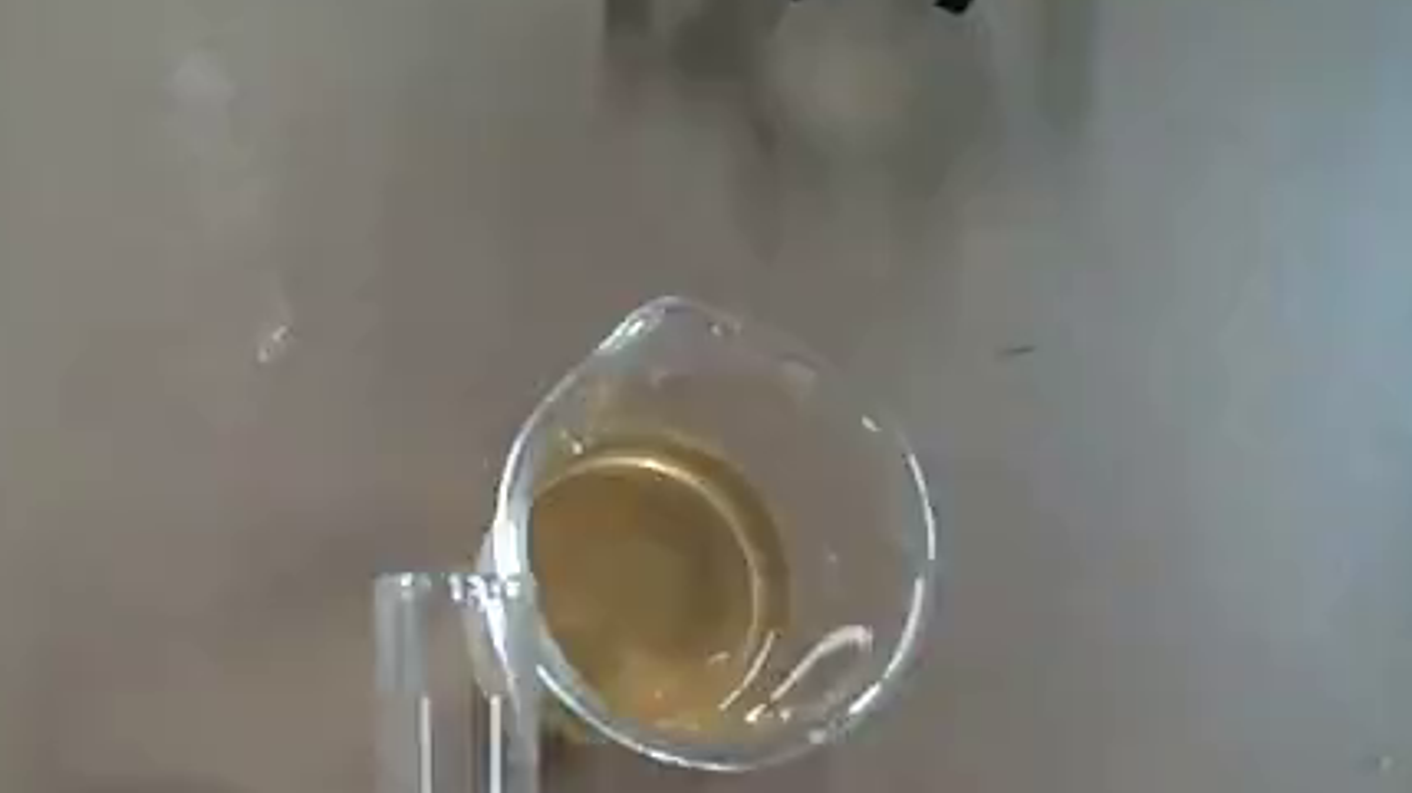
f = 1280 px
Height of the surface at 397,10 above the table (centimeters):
0.0
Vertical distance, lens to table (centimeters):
30.8
